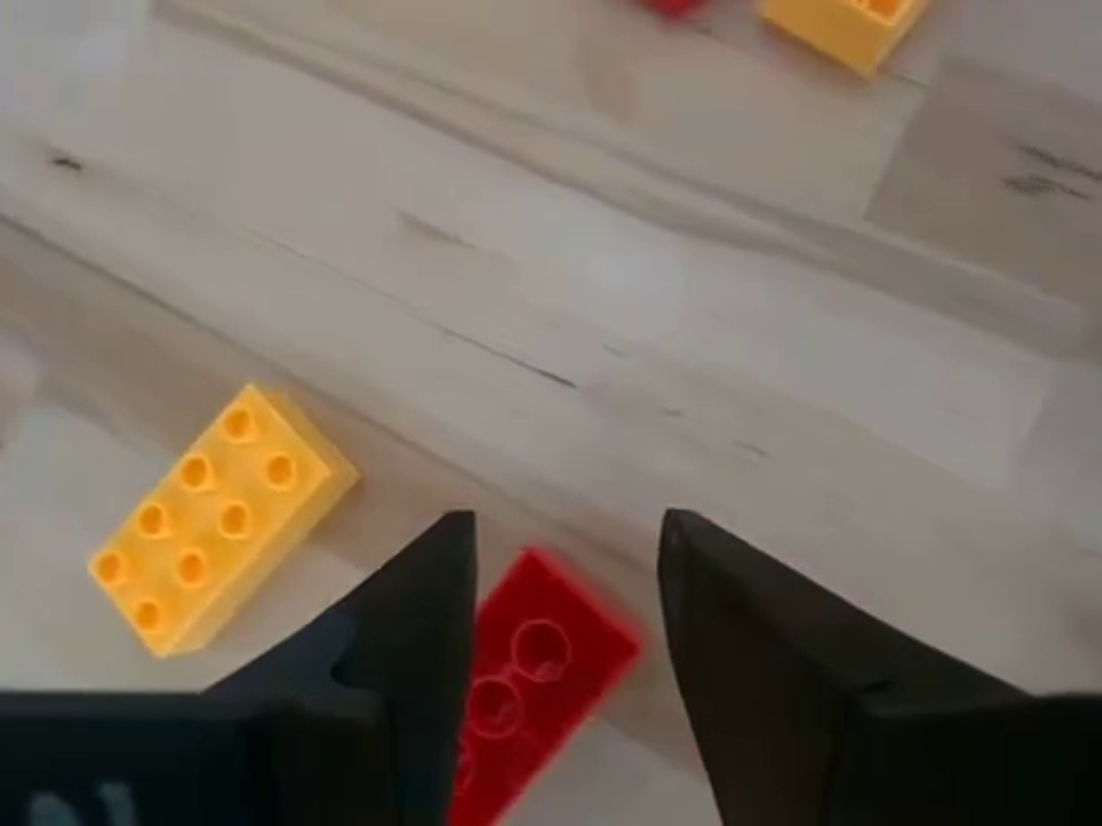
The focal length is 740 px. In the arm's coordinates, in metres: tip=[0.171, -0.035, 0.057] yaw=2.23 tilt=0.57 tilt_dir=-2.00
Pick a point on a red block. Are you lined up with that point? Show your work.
Red block: at (526, 673)
Spot straight below the gripper: (630, 533)
Error right in the picture ~ -0.019 m
Error up in the picture ~ -0.030 m
Picture right, in the arm's axes = (cos(yaw), sin(yaw)) = (cos(2.23), sin(2.23)) = (-0.612, 0.790)
Picture up, in the arm's axes = (-sin(yaw), cos(yaw)) = (-0.790, -0.612)
Move = error right * picture right + error up * picture up = -0.019 * (-0.612, 0.790) + (-0.030) * (-0.790, -0.612) = (0.035, 0.003) m
New position = tip + move = (0.171, -0.035) + (0.035, 0.003) = (0.206, -0.032) m
Length of the move = sqrt(0.035**2 + 0.003**2) = 0.035 m
Lined up (within 0.02 m)? 0.035 >= 0.02, so no
